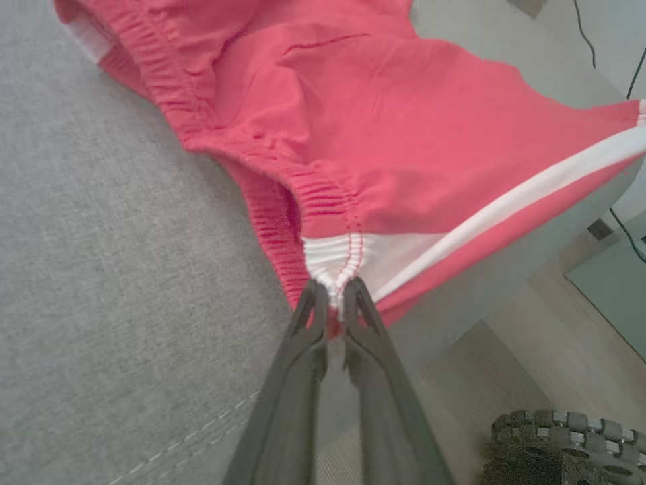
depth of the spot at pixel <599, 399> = 68.6 centimetres.
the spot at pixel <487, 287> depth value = 20.9 centimetres.
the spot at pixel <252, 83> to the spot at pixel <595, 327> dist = 99.2 centimetres.
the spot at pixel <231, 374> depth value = 13.3 centimetres.
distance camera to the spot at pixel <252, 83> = 16.7 centimetres.
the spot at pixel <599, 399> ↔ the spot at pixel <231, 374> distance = 89.2 centimetres.
